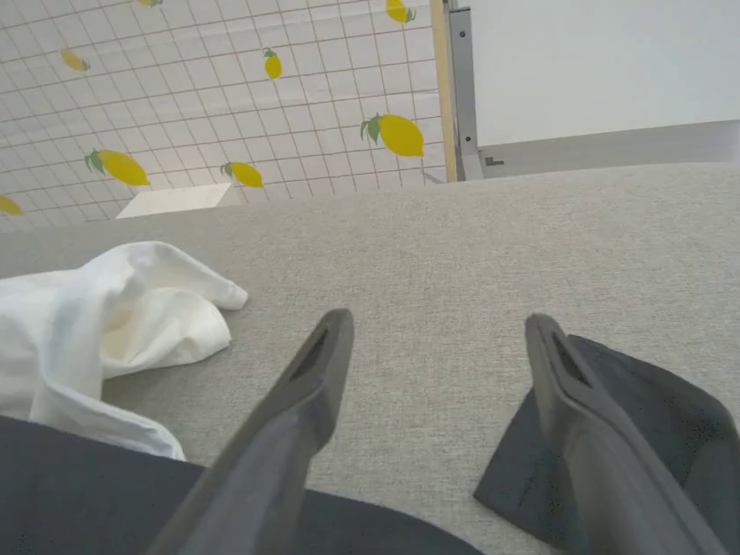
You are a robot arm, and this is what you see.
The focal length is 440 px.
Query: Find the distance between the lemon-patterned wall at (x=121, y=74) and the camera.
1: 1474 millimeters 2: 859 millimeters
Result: 2
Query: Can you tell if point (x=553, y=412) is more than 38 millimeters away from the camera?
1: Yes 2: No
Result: 1
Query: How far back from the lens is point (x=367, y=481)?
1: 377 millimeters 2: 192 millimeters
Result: 2
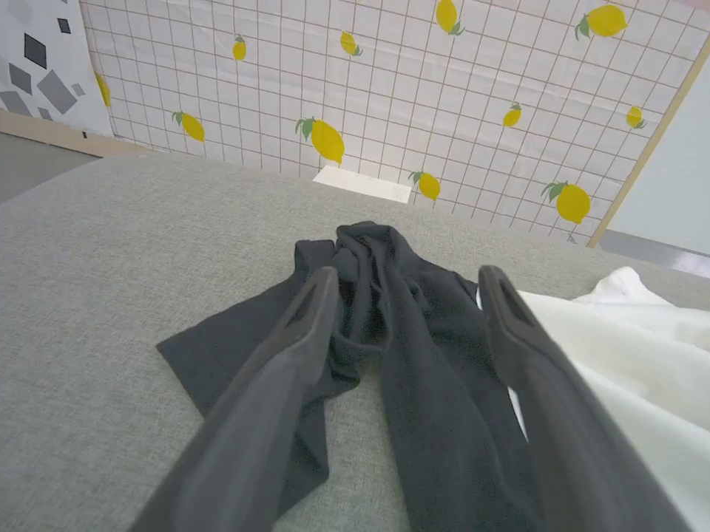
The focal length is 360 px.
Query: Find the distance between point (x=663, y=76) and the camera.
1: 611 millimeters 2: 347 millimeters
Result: 1
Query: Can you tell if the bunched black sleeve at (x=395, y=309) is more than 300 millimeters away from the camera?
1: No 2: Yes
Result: 1
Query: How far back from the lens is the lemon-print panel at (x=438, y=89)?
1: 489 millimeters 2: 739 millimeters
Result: 2
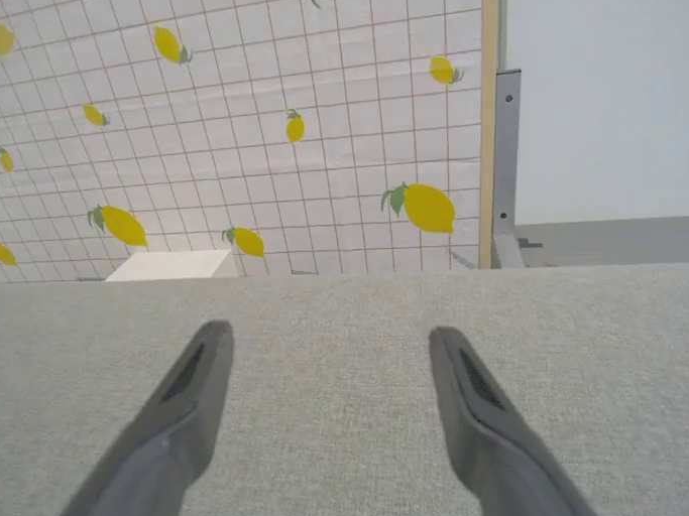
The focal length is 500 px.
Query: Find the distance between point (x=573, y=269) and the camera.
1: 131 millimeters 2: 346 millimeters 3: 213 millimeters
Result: 2
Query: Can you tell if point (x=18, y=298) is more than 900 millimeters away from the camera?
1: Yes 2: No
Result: 2
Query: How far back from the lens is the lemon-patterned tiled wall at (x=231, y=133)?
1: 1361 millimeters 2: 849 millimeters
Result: 2
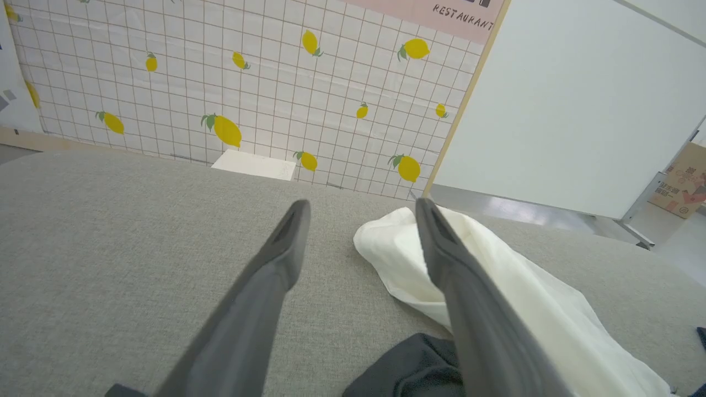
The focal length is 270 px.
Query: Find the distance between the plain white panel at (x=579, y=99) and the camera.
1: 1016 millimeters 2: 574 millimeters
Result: 1
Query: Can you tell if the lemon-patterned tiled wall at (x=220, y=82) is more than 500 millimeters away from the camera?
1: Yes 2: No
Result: 1
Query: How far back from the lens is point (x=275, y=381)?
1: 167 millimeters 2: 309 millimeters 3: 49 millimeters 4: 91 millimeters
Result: 1
